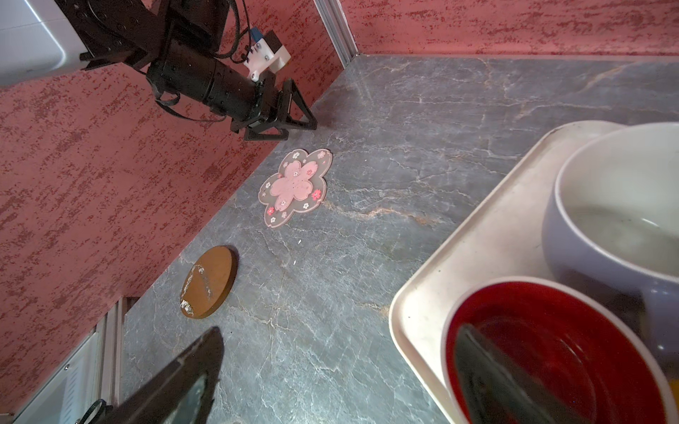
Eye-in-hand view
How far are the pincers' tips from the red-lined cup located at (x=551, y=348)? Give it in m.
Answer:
~0.17 metres.
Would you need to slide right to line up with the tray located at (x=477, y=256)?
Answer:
Yes.
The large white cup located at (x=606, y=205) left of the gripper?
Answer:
No.
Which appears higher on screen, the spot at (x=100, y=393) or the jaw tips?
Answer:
The jaw tips.
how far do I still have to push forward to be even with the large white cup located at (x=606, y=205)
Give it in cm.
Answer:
~10 centimetres.
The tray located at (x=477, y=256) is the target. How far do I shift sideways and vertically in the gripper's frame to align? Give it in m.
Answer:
Right by 0.13 metres; down by 0.05 metres.
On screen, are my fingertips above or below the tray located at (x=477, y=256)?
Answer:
Below.
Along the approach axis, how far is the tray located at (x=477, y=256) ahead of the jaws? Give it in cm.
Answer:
~12 centimetres.
